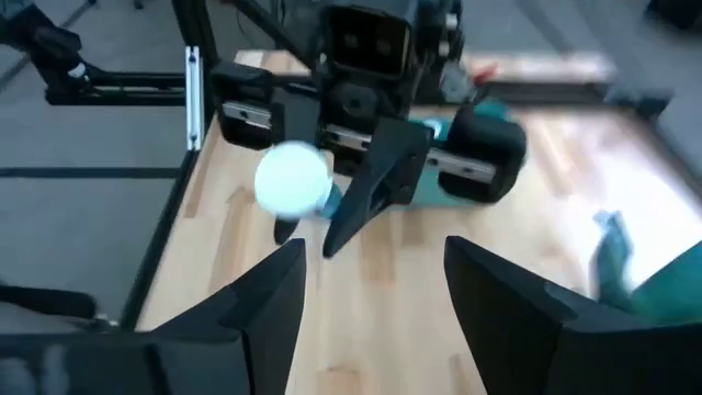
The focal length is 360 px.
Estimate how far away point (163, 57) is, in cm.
223.7
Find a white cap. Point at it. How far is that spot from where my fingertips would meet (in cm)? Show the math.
Where the fingertips would meet: at (383, 256), depth ≈ 10.9 cm
White cap: at (293, 181), depth ≈ 12.7 cm
Ahead = object depth - fingertip depth = 12.7 - 10.9 = 1.8 cm
Right of the fingertips ≈ -3.0 cm
Down from the fingertips ≈ -2.3 cm
Distance = √(ahead² + right² + down²) = √(1.8² + (-3.0)² + (-2.3)²) = 4.2 cm
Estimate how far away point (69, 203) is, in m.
1.52
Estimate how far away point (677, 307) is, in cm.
24.5
